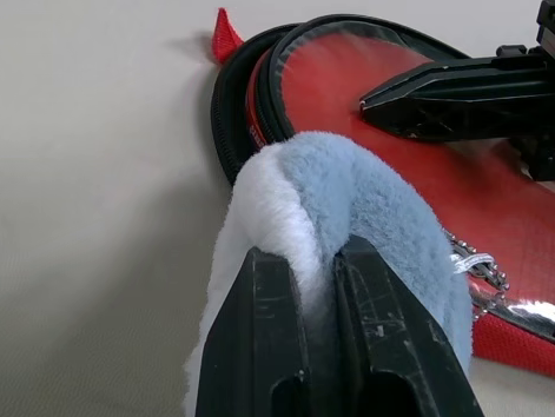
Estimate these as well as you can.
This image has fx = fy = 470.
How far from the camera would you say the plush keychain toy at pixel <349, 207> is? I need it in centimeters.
9.9 cm
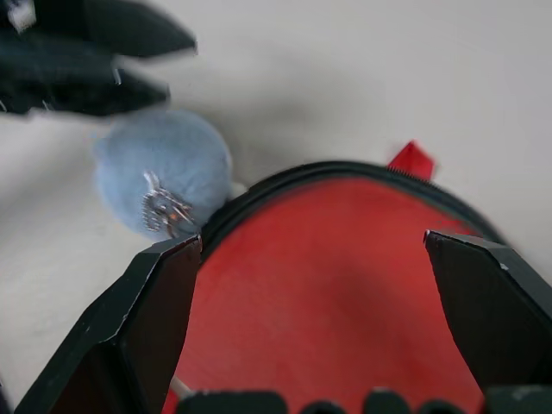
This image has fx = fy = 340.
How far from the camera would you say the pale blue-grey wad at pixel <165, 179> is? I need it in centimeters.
16.8 cm
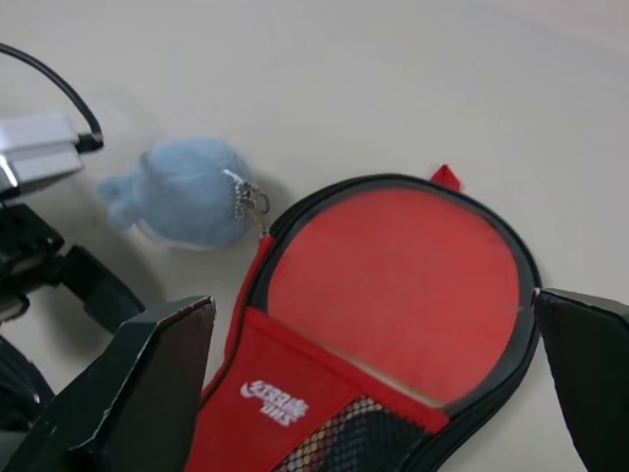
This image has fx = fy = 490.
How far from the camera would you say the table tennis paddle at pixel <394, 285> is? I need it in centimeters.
29.5 cm
